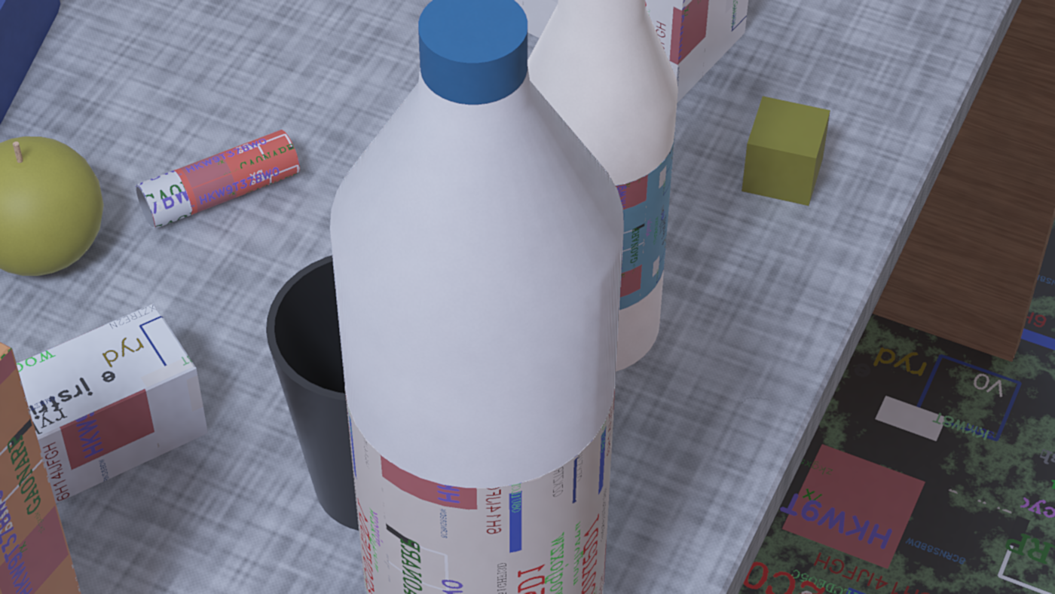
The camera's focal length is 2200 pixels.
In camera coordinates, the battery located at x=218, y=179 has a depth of ninety-six centimetres.
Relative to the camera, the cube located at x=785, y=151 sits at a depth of ninety-six centimetres.
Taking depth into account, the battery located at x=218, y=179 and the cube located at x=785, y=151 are twenty-five centimetres apart.
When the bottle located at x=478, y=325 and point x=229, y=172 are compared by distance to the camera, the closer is the bottle located at x=478, y=325.
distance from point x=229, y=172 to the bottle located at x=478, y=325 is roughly thirty-six centimetres
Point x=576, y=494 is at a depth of seventy-one centimetres.
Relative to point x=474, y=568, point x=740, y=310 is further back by twenty-one centimetres.
